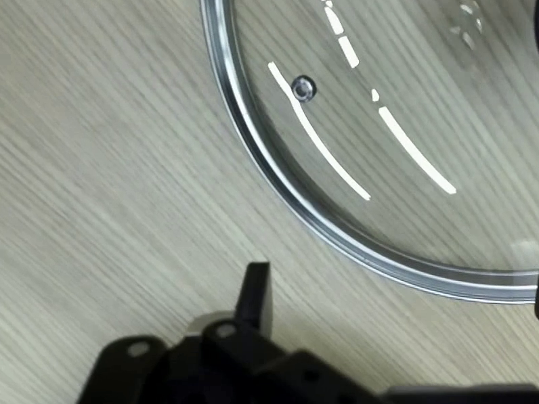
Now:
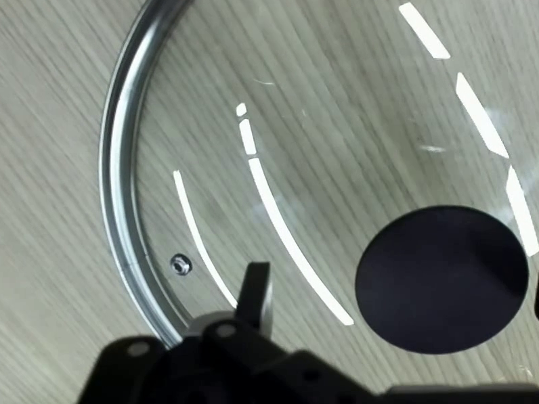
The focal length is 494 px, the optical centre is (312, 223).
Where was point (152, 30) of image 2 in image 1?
out of view
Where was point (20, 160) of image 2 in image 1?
[111, 18]
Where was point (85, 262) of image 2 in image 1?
[190, 131]
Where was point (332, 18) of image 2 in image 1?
out of view
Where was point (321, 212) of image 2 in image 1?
[446, 18]
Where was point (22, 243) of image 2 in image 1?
[123, 119]
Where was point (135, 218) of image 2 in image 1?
[239, 64]
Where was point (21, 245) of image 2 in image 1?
[122, 123]
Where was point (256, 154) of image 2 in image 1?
out of view
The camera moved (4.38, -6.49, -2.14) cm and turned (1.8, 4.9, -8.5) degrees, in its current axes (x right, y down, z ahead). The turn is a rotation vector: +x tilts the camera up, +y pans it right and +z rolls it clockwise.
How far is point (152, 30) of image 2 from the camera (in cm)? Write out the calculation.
Same point in image 1: out of view, so can't triangulate
Depth ~ 19.8 cm
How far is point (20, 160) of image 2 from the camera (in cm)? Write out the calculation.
Same point in image 1: (111, 18)
Lens distortion: small
Without the rotation = (111, 18) rotated by (-1.8, -4.9, 8.5) degrees = (96, -2)
Parallax in y = -2 - 160 = -162 px
Pixels from centre = -2 - 223 = -225 px
Depth = (focal length * move down - pixels from centre * move ahead) / parallax = (494 * (-6.49) - (-225) * (-2.14)) / (-162) = (-3206.06 - 481.5) / (-162) = -3687.56 / (-162) = 22.8 cm
